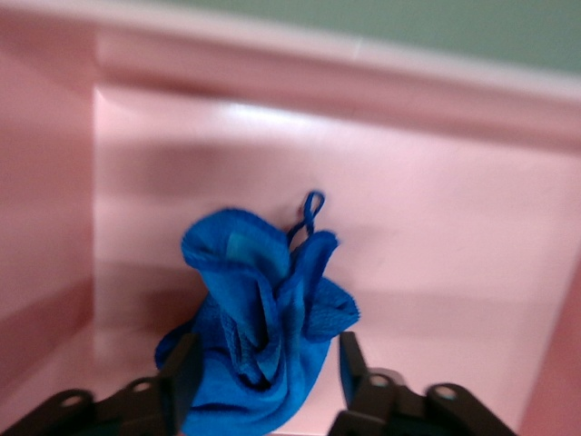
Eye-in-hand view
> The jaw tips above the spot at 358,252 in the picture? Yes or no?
No.
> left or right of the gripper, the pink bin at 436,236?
right
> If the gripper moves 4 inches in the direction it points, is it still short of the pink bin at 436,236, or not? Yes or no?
No.
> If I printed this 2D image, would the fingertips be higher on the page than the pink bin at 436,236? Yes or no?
No.
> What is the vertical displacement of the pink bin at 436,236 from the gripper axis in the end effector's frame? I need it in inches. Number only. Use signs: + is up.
1.7
